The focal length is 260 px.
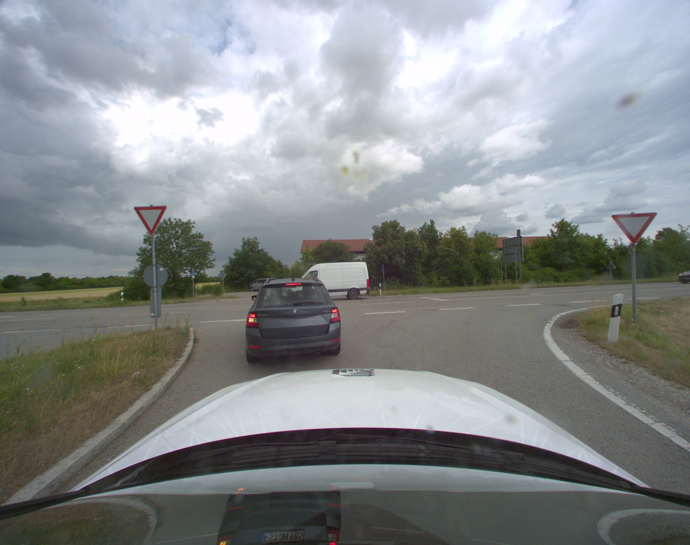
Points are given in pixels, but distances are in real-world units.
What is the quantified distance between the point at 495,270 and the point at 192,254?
33.8 metres

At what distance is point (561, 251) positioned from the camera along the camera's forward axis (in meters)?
35.3

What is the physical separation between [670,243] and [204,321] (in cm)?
5818

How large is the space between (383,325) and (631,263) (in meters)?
43.9

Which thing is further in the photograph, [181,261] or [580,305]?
[181,261]

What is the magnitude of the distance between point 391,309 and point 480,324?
4122mm

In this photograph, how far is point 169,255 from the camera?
86.2 ft

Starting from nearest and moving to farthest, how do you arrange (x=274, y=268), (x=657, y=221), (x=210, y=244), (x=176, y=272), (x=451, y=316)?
(x=657, y=221) < (x=451, y=316) < (x=176, y=272) < (x=210, y=244) < (x=274, y=268)

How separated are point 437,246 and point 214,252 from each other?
29240mm

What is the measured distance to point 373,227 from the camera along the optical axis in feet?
103

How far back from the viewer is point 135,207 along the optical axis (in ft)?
21.1

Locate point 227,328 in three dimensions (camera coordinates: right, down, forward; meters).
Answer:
(-3.74, 1.73, 7.90)

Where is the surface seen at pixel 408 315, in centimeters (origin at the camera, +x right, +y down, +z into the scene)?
(209, 157, 918)

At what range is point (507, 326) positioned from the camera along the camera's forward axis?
686 centimetres

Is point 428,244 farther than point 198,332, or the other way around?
point 428,244

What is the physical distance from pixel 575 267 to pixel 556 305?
107 feet

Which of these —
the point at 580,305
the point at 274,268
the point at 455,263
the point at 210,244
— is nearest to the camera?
the point at 580,305

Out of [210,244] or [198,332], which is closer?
[198,332]

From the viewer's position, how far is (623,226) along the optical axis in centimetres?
638

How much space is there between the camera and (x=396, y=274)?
3386 centimetres

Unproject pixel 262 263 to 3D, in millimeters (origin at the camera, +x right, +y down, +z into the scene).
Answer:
(-14587, -1239, 42946)

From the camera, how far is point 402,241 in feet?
97.0

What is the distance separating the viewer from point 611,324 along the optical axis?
618 centimetres
